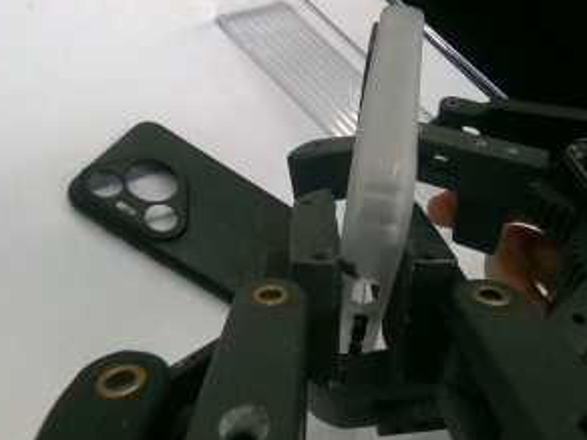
estimated 3D distance, the iridescent case at (380, 133) to the point at (9, 364): 19 centimeters.
Euclidean the point at (57, 101)–the black phone case at (173, 217): 11 centimeters.
the point at (294, 344) depth value: 6 centimeters.
